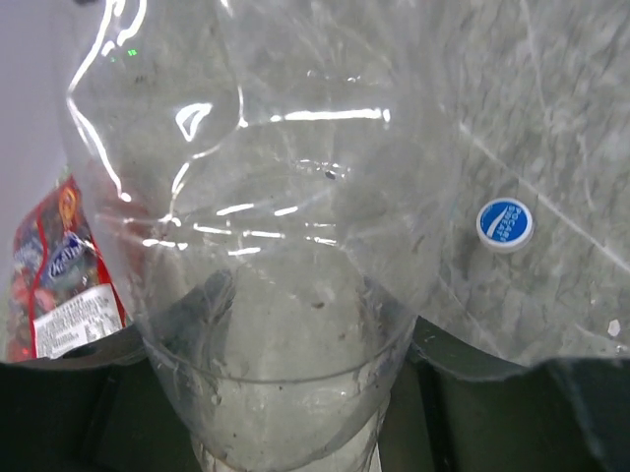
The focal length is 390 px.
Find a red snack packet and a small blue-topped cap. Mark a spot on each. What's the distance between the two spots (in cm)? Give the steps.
Red snack packet: pixel (64, 304), depth ≈ 32.9 cm
Small blue-topped cap: pixel (504, 220), depth ≈ 21.8 cm
Offset in the image plane ≈ 33.0 cm
Depth offset = 32.9 - 21.8 = 11.1 cm
Straight-line distance = √(offset in the image plane² + depth offset²) = √(33.0² + 11.1²) = 34.8 cm
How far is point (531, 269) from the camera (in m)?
0.220
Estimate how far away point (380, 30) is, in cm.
30.9
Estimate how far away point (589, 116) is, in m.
0.221
